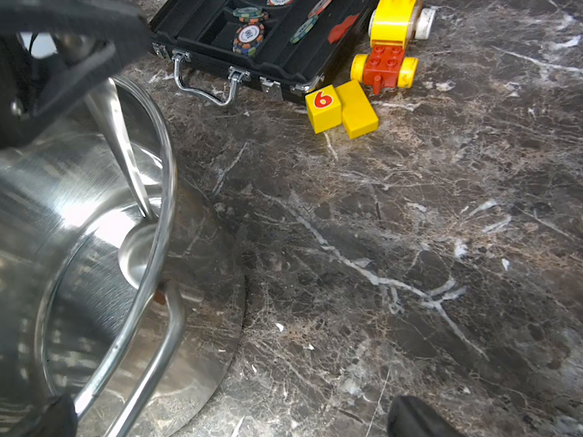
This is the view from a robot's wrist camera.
Q1. Find the distance between the open black poker-chip case near <270, 52> and the camera.
A1. Somewhere near 397 millimeters.

Q2. Point <341, 241> — depth?
A2. Roughly 315 millimeters.

Q3. Which is farther from the spot the photo was taken from, point <114, 64> or the yellow block near <335, 107>?
A3. I'd go with the yellow block near <335, 107>.

Q4. At what distance from the camera does point <527, 132> appear?
A4. It's about 335 millimeters away.

Q5. Could you estimate how far point <462, 131> is from the camera?
A5. It's about 344 millimeters away.

Q6. How far away does point <107, 71> sit from the point where this was shot?
A6. It's about 114 millimeters away.

Q7. From this vantage point, how far off is point <296, 370>?
A7. 274 millimeters, roughly.

